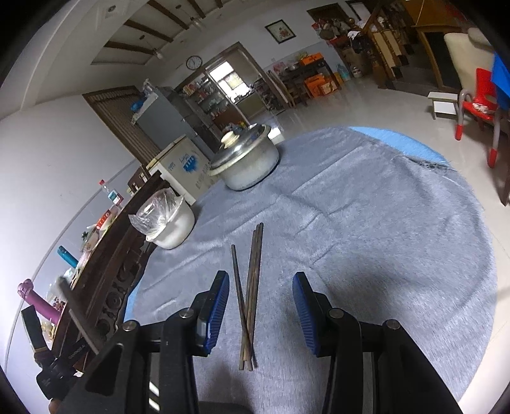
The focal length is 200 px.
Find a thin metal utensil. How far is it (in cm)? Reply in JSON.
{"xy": [232, 247], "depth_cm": 37.4}
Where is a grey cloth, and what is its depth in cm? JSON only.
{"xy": [385, 231], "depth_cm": 20.6}
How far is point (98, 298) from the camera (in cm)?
41.9
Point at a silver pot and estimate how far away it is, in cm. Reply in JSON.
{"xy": [247, 157], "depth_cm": 45.1}
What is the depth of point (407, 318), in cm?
12.9
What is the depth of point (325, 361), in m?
0.15
